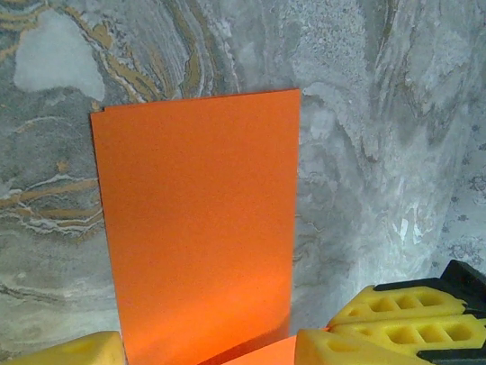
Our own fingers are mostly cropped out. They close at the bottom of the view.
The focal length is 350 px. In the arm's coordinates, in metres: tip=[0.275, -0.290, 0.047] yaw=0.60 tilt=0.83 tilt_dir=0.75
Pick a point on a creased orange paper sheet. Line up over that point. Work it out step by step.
Creased orange paper sheet: at (196, 173)
Where the gripper would land: (132, 302)
Offset right in the image ≈ 0.028 m
Offset up in the image ≈ 0.038 m
Image right, in the arm's axes = (cos(yaw), sin(yaw)) = (cos(0.60), sin(0.60)) = (0.825, 0.565)
Image up, in the arm's axes = (-sin(yaw), cos(yaw)) = (-0.565, 0.825)
Move = offset right × image right + offset up × image up = 0.028 × (0.825, 0.565) + 0.038 × (-0.565, 0.825) = (0.002, 0.047) m
Target = tip + move = (0.275, -0.290) + (0.002, 0.047) = (0.277, -0.243) m
Length of the move = √(0.002² + 0.047²) = 0.047 m
Already lined up (within 0.02 m)? 0.047 ≥ 0.02, so no
